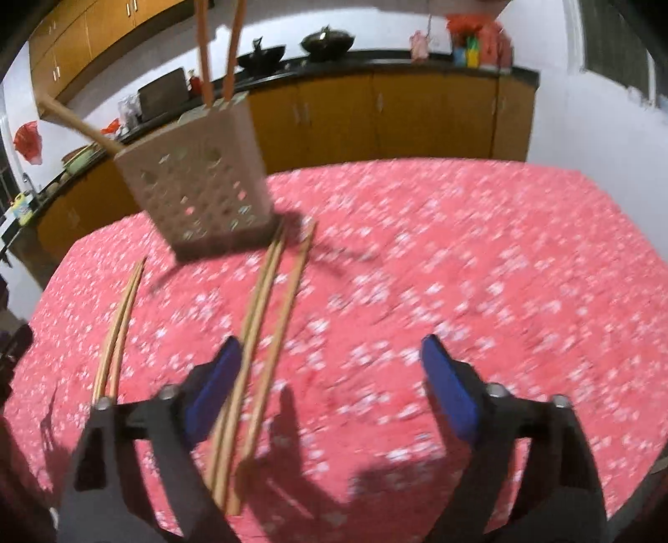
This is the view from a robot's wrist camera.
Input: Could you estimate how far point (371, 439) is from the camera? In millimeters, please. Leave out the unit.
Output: 122
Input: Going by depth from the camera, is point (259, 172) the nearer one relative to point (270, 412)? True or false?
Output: false
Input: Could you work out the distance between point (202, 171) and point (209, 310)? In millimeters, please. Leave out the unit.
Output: 119
